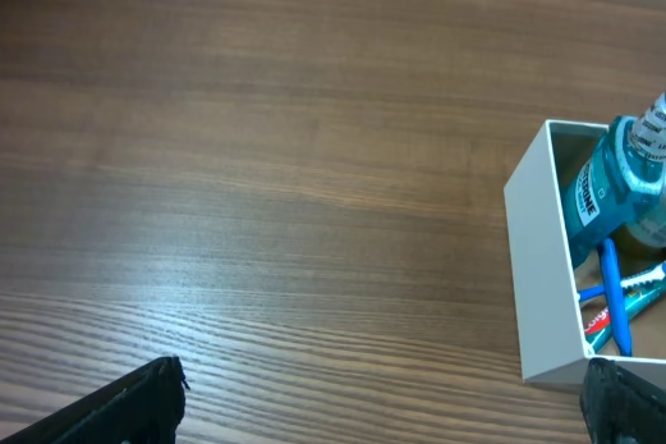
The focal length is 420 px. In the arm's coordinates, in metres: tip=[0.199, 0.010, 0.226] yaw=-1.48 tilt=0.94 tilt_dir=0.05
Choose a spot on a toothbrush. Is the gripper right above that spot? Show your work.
Toothbrush: pixel (658, 273)
Spot straight below the gripper: (361, 427)
Error right in the picture: about 0.233 m
Error up in the picture: about 0.112 m
Picture right, in the arm's axes = (cos(yaw), sin(yaw)) = (cos(-1.48), sin(-1.48)) = (0.091, -0.996)
Picture up, in the arm's axes = (-sin(yaw), cos(yaw)) = (0.996, 0.091)
Move = error right * picture right + error up * picture up = 0.233 * (0.091, -0.996) + 0.112 * (0.996, 0.091) = (0.133, -0.222) m
Target = tip + move = (0.199, 0.010) + (0.133, -0.222) = (0.332, -0.212) m
Length of the move = sqrt(0.133^2 + (-0.222)^2) = 0.259 m
Lined up (within 0.02 m)? 0.259 >= 0.02, so no
